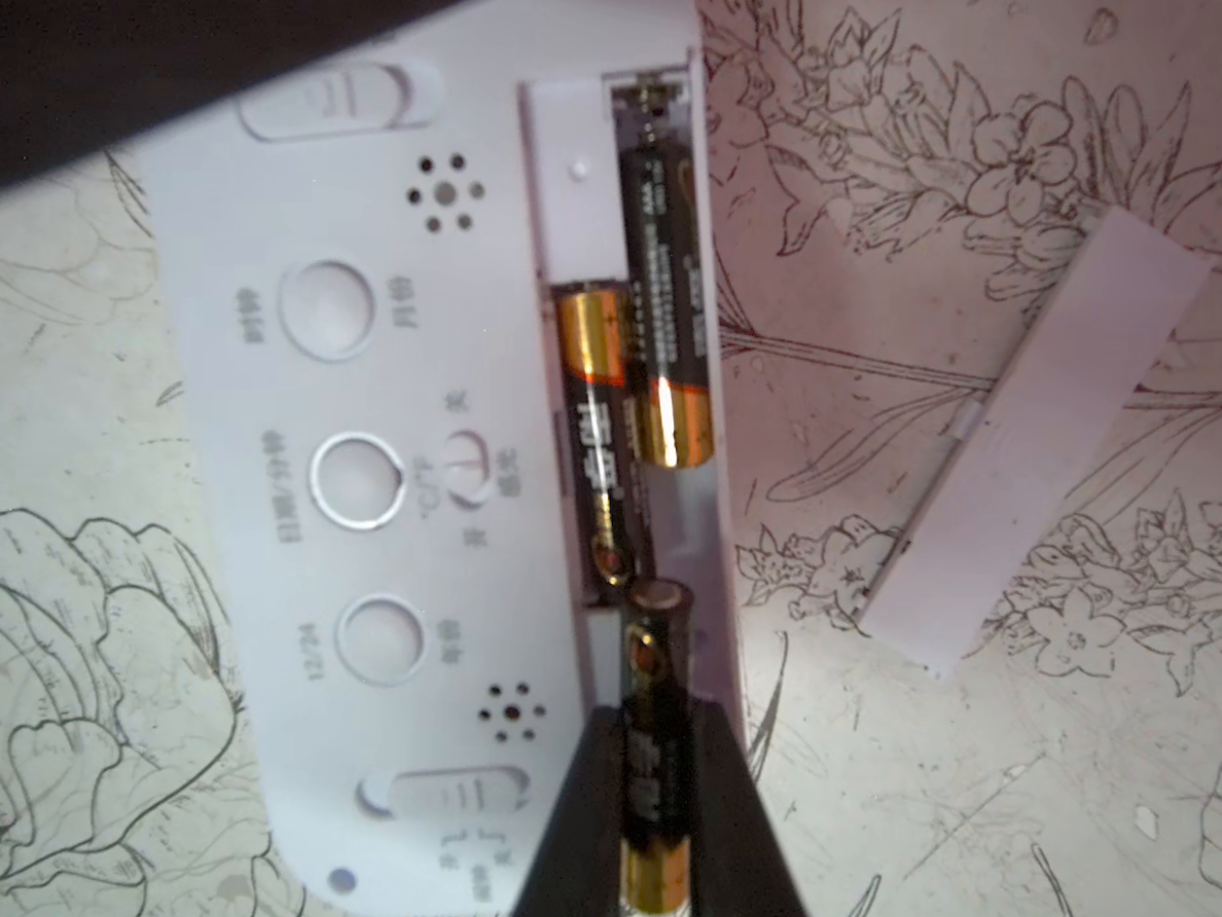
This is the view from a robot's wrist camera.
How wide is the white plastic cover from the gripper's point of view?
Answer: 27 millimeters.
Measure the straight-line distance from the white plastic cover near (x=1042, y=448) to the black-and-gold cylindrical battery near (x=653, y=711).
Answer: 97 millimeters.
what depth is the white plastic cover at
Answer: 135 millimeters.
